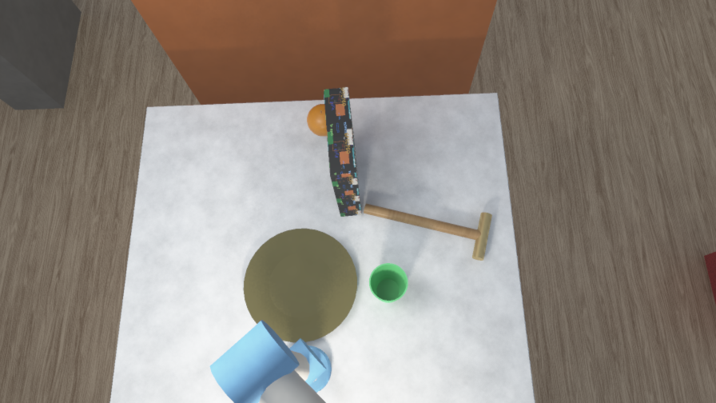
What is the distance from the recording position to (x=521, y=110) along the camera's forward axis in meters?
2.27

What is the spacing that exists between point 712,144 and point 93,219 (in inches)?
104.46

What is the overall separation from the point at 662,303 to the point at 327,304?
1.49 meters

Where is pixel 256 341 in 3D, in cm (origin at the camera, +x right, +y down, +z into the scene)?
(-12.6, 17.3, 63.8)

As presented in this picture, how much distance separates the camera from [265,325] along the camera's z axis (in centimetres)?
66.6

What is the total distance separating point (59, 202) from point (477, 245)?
6.188 ft

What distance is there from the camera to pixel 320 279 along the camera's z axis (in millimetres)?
1195

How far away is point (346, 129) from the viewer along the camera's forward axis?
101.8 centimetres

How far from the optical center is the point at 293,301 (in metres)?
1.18

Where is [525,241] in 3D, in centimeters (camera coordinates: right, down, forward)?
(67.8, 16.3, 208.2)

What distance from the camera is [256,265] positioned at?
1.20m

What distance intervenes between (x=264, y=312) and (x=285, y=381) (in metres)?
0.54

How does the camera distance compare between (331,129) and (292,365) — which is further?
(331,129)

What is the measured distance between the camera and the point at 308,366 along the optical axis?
93.2 cm

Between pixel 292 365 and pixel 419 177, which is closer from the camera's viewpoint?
pixel 292 365

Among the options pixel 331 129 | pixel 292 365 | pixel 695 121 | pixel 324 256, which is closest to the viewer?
pixel 292 365

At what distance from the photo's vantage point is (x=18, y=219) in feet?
7.25
